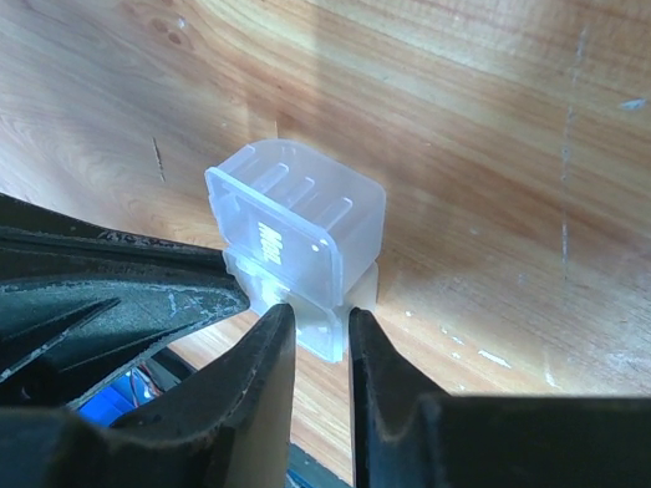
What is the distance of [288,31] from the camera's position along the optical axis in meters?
0.114

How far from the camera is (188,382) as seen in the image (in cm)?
9.0

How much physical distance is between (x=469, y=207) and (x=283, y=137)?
53 mm

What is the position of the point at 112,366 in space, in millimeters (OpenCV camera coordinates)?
(-66, 38, 167)

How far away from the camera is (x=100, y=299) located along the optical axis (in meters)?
0.147

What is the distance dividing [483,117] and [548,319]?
51mm

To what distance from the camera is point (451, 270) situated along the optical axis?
131 mm

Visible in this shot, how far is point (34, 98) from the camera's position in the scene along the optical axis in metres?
0.232

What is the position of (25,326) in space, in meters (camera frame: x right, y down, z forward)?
(-0.083, 0.023, 0.150)

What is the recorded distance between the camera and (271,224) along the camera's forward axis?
124mm

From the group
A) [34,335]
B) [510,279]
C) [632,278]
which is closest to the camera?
[632,278]

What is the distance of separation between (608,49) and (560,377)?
0.085 meters

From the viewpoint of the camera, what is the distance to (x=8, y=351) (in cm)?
15.2

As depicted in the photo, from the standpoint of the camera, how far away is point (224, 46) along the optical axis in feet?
0.426

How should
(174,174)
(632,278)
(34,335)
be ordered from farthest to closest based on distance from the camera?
(174,174) → (34,335) → (632,278)

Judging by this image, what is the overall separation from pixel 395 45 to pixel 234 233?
0.208 ft

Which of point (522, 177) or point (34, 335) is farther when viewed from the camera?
point (34, 335)

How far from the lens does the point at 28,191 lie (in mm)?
344

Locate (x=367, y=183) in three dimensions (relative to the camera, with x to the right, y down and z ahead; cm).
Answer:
(1.0, -1.4, 12.6)

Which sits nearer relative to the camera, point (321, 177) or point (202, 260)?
point (321, 177)

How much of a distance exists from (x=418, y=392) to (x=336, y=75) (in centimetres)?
6.7

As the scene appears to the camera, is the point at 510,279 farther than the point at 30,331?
No

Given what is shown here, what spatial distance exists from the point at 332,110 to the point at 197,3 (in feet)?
0.136
